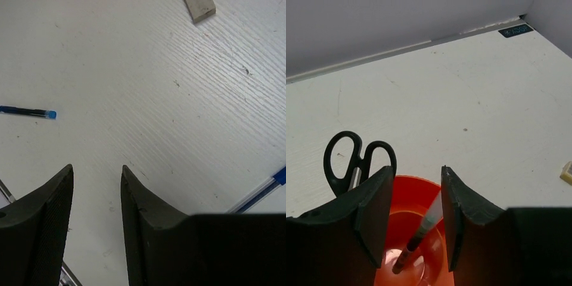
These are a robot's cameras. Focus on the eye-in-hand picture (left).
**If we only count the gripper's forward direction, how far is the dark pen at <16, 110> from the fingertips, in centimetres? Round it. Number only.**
16

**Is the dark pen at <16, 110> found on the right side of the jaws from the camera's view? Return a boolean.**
false

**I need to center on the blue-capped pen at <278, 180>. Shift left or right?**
right

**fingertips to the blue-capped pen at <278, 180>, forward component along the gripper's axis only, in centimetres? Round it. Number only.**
3

